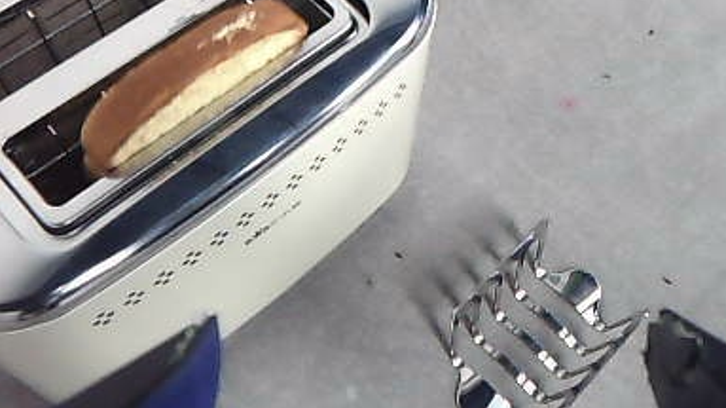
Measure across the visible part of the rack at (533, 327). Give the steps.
Real size ≈ 8.3 cm
Edge pixels: (475, 292), (585, 388)
Size in pixels = √((585 - 475)² + (388 - 292)²) = 146 px
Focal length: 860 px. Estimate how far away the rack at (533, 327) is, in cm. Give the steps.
Distance from the camera = focal length × real size / size in pixels = 860 × 8.3 / 146 = 48.9 cm
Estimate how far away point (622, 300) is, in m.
0.522
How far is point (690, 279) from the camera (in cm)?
53.2
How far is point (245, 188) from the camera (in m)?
0.345
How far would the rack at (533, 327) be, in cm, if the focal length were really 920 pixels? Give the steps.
Distance from the camera = focal length × real size / size in pixels = 920 × 8.3 / 146 = 52.3 cm
